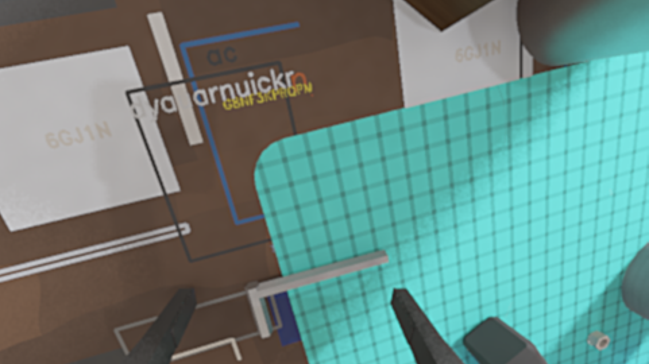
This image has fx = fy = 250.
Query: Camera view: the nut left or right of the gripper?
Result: right
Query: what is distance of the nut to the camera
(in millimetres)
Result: 162
